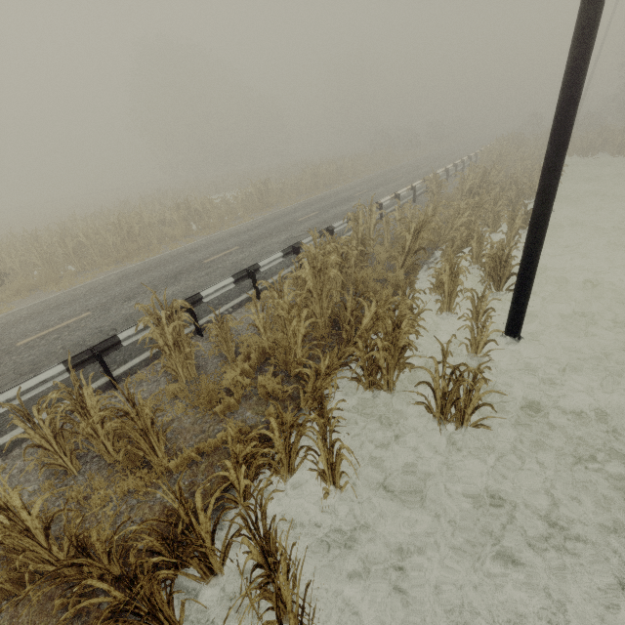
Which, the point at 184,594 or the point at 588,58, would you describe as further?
the point at 588,58

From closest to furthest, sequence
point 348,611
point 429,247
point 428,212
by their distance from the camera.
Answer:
point 348,611, point 428,212, point 429,247

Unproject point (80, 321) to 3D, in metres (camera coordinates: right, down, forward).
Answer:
(-6.39, 0.26, 8.61)

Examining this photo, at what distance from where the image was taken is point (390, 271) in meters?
9.21

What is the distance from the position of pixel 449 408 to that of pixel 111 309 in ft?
30.1

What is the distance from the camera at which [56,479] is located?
4566 millimetres

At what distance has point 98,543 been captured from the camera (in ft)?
9.23

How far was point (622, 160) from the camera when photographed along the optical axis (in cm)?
2159

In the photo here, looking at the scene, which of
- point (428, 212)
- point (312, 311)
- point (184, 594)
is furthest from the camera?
point (428, 212)

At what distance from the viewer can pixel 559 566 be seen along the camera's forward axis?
3.42 metres

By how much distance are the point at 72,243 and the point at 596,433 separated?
64.4ft

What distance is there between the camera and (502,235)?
512 inches

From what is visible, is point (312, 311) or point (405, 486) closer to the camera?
point (405, 486)

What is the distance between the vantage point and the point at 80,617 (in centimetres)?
321

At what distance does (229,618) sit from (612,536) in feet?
14.5

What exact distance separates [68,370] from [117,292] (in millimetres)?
5217

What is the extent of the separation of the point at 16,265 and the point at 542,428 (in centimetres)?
1903

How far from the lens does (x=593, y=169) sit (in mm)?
21359

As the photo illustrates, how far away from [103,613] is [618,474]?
595cm

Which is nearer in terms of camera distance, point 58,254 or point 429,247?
point 429,247

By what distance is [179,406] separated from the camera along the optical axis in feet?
17.6
